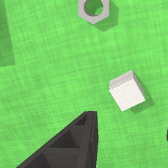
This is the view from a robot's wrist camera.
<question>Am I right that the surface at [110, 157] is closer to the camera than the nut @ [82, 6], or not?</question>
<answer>Nope.</answer>
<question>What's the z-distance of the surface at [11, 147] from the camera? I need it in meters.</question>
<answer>0.332 m.</answer>
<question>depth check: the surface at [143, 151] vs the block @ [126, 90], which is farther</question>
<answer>The surface at [143, 151].</answer>
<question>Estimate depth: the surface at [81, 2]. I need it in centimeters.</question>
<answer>21.6 cm.</answer>
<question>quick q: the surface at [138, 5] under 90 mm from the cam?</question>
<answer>Nope.</answer>
